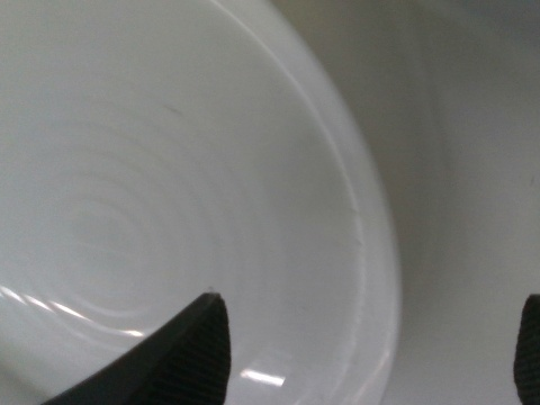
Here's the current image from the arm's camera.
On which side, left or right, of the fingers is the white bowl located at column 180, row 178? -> left
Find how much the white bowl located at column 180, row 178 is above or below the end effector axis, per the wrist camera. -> up 2.7 centimeters
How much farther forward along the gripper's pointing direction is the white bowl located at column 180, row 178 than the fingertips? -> 3.8 centimeters
